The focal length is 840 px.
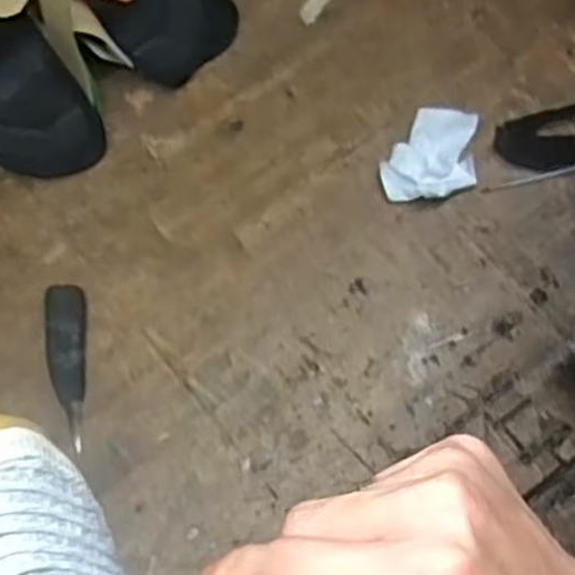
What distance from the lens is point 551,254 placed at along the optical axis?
0.713m

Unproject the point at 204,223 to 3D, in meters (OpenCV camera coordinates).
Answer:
(-0.070, -0.053, 0.724)

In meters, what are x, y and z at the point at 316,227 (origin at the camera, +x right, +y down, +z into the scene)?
(0.025, -0.051, 0.721)

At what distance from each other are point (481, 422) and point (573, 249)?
6.84 inches

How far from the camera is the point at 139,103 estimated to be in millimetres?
765

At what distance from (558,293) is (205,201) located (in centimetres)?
30.9

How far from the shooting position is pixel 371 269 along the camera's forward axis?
707 mm

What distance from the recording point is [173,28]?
760 mm

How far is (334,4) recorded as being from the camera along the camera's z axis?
2.631ft

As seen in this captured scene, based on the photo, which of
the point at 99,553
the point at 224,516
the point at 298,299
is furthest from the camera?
the point at 298,299

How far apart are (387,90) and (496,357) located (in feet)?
0.856

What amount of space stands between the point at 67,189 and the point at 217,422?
243 mm

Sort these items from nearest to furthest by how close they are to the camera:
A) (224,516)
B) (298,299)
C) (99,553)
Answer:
(99,553) → (224,516) → (298,299)

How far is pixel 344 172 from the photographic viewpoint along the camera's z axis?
73.8cm

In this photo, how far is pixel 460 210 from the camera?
726 mm

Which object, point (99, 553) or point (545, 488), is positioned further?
point (545, 488)

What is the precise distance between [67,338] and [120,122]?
0.678 feet

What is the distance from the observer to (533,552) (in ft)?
0.759

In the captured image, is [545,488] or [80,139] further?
[80,139]

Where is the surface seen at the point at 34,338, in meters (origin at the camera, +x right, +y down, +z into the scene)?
(-0.206, 0.042, 0.688)

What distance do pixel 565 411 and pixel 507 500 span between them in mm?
453

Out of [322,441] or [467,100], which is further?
[467,100]

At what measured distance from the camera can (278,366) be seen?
2.226ft
